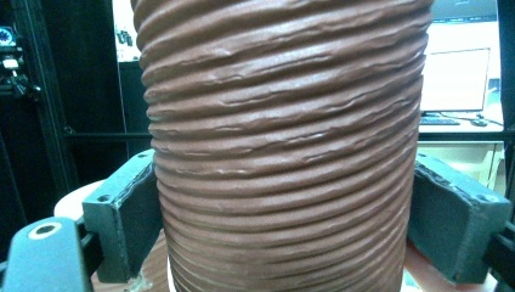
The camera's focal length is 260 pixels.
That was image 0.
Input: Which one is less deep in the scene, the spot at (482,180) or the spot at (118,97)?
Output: The spot at (118,97)
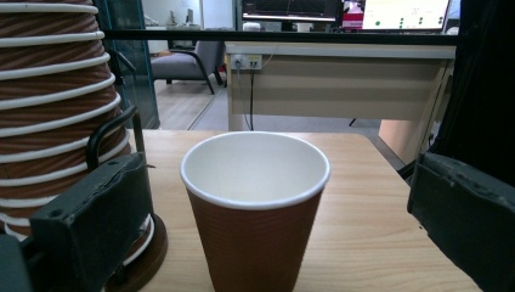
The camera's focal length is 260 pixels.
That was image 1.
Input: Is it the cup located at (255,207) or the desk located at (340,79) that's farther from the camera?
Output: The desk
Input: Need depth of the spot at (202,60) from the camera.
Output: Approximately 327 centimetres
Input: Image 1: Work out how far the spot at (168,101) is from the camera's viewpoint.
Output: Approximately 295 centimetres
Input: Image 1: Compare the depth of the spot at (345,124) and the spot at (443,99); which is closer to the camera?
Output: The spot at (443,99)
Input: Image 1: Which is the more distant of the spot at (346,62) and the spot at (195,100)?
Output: The spot at (195,100)
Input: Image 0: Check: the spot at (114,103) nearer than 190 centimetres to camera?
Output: Yes
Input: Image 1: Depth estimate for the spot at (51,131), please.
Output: Approximately 14 centimetres
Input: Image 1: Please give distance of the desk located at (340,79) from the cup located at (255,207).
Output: Approximately 150 centimetres
